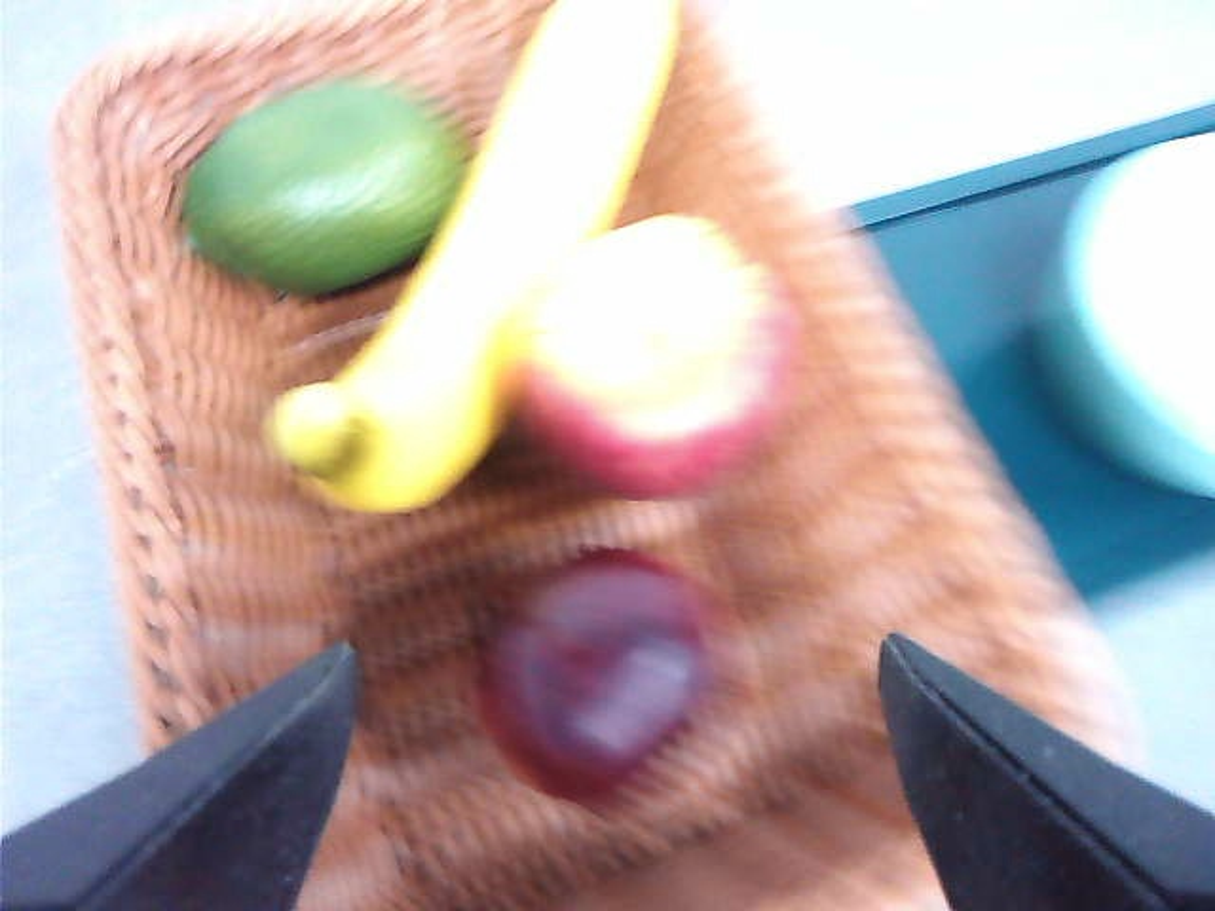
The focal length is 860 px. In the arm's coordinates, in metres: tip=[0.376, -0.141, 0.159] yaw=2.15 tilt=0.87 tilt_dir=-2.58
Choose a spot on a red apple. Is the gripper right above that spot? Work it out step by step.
Red apple: at (655, 361)
Where the gripper would land: (620, 755)
Offset right in the picture: about 0.008 m
Offset up in the picture: about 0.085 m
Picture right, in the arm's axes = (cos(yaw), sin(yaw)) = (cos(2.15), sin(2.15)) = (-0.547, 0.837)
Picture up, in the arm's axes = (-sin(yaw), cos(yaw)) = (-0.837, -0.547)
Move = offset right * picture right + offset up * picture up = 0.008 * (-0.547, 0.837) + 0.085 * (-0.837, -0.547) = (-0.076, -0.040) m
Goal = tip + move = (0.376, -0.141) + (-0.076, -0.040) = (0.300, -0.181) m
Length of the move = sqrt((-0.076)^2 + (-0.040)^2) = 0.086 m
Lined up (within 0.02 m)? 0.086 >= 0.02, so no
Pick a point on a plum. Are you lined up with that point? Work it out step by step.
Plum: at (597, 669)
Where the gripper would land: (620, 755)
Offset right in the picture: about -0.005 m
Offset up in the picture: about 0.016 m
Picture right, in the arm's axes = (cos(yaw), sin(yaw)) = (cos(2.15), sin(2.15)) = (-0.547, 0.837)
Picture up, in the arm's axes = (-sin(yaw), cos(yaw)) = (-0.837, -0.547)
Move = offset right * picture right + offset up * picture up = -0.005 * (-0.547, 0.837) + 0.016 * (-0.837, -0.547) = (-0.011, -0.013) m
Goal = tip + move = (0.376, -0.141) + (-0.011, -0.013) = (0.365, -0.154) m
Length of the move = sqrt((-0.011)^2 + (-0.013)^2) = 0.017 m
Lined up (within 0.02 m)? 0.017 < 0.02, so yes
